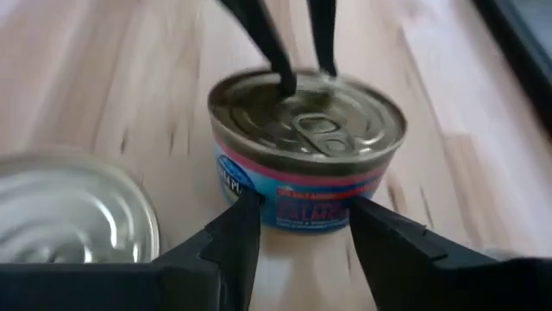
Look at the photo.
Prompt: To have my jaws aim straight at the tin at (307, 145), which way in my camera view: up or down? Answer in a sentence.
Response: To be aimed dead at the tin at (307, 145), I should move in my camera view up.

